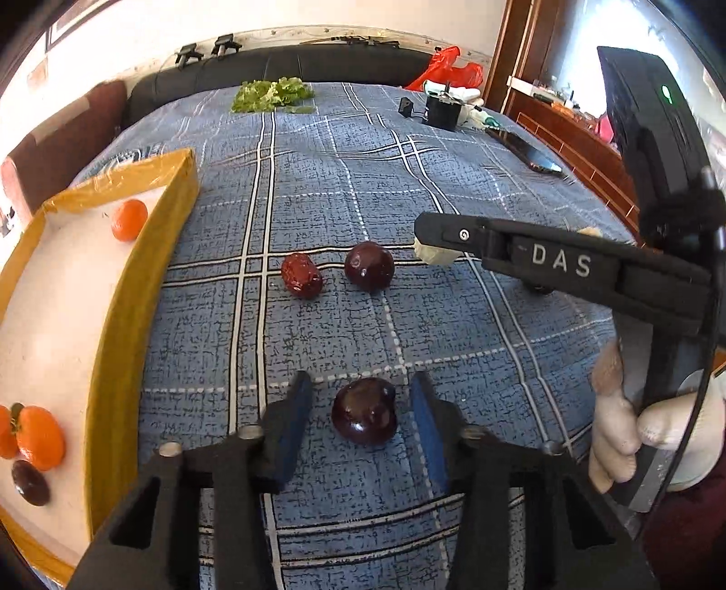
> If a robot told to pick up whichever of the orange @ (129, 218) or the wrinkled red date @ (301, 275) is on the left grabbed the wrong one, which did it grab?
the wrinkled red date
> For the wrinkled red date to have a smaller x coordinate than the orange @ (129, 218), which way must the x-axis increase across the image: left or right?
left
